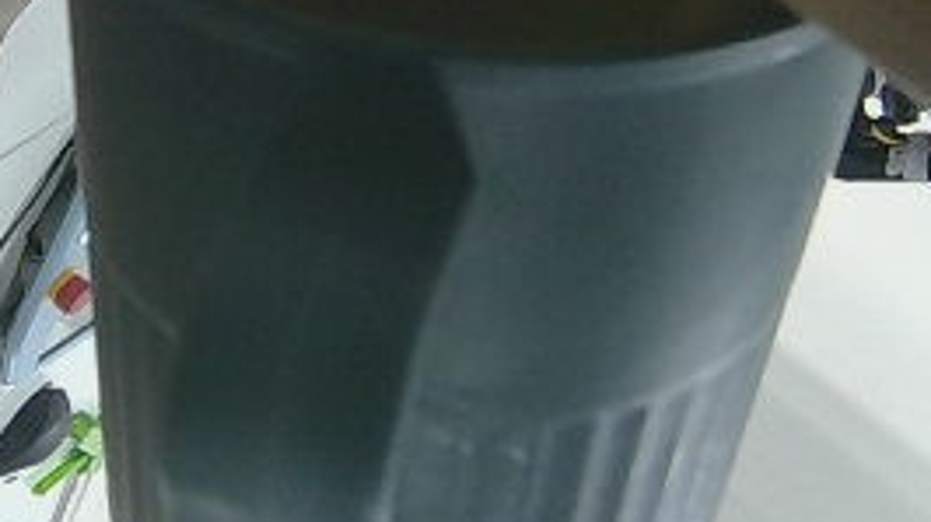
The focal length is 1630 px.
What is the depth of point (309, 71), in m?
0.129
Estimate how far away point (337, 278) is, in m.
0.127
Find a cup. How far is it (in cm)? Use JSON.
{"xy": [456, 159], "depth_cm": 12.9}
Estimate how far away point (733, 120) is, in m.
0.133
